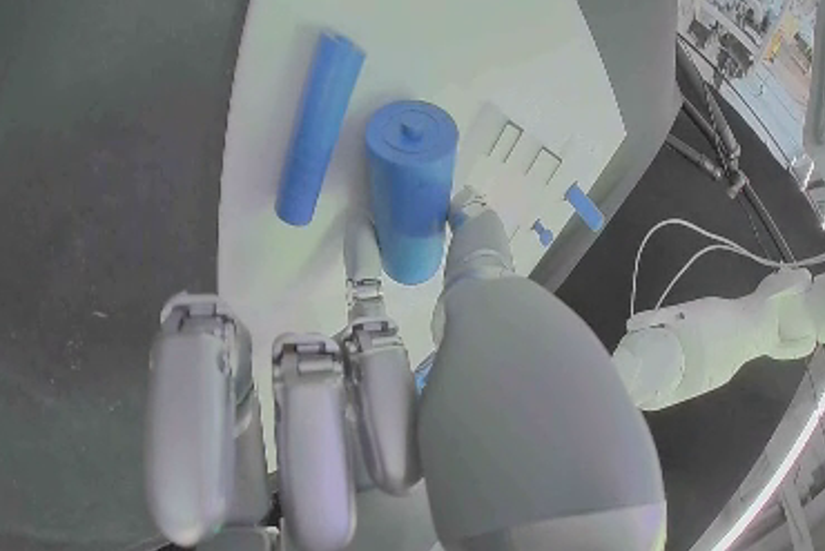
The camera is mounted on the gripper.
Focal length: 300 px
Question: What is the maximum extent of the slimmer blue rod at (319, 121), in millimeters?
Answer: It measures roughly 51 mm.

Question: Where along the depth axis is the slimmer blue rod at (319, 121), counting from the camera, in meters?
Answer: Close to 0.077 m.

